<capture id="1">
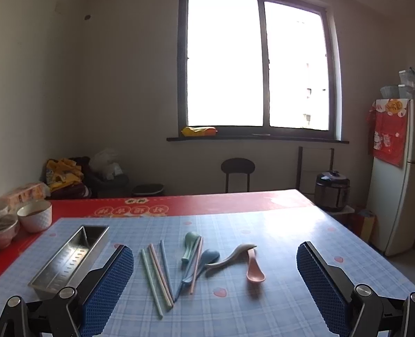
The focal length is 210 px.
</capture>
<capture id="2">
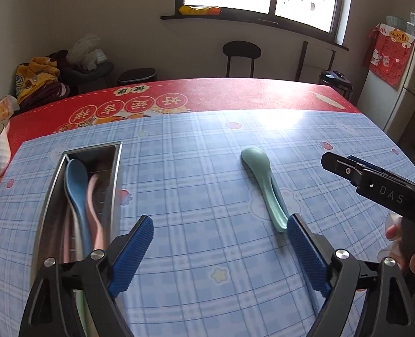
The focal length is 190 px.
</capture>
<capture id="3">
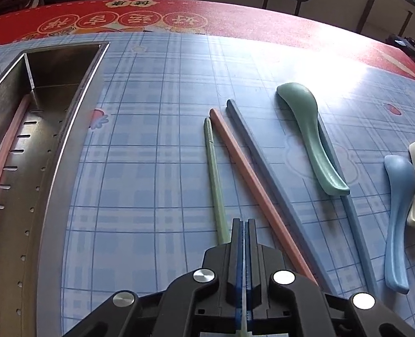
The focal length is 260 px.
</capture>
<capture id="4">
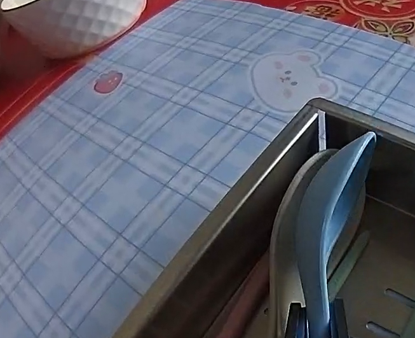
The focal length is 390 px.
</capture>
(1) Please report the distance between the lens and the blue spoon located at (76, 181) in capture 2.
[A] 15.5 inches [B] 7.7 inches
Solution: [B] 7.7 inches
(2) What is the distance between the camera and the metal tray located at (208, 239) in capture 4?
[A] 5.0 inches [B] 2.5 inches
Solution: [A] 5.0 inches
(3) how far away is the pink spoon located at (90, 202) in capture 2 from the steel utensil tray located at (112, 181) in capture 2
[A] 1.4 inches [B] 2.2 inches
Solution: [A] 1.4 inches
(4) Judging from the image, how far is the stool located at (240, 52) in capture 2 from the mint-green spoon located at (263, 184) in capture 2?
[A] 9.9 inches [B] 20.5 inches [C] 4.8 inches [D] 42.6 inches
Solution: [D] 42.6 inches
